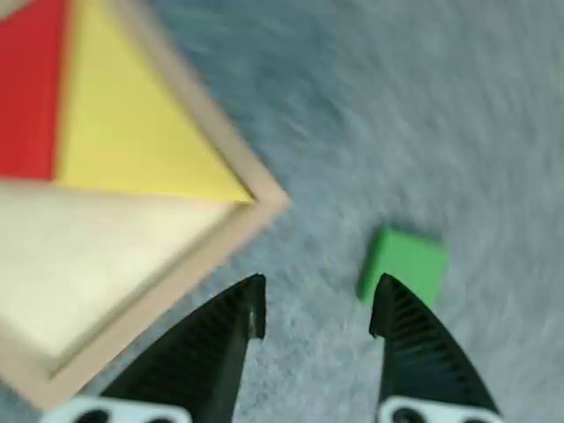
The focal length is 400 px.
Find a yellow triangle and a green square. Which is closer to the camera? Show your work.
Yellow triangle: at (128, 138), depth ≈ 14.3 cm
Green square: at (414, 259), depth ≈ 18.2 cm
Comparison: 14.3 < 18.2
Closer: yellow triangle
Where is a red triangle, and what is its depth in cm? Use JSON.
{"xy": [30, 33], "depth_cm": 13.1}
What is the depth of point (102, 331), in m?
0.151
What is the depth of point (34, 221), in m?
0.145
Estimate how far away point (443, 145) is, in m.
0.189
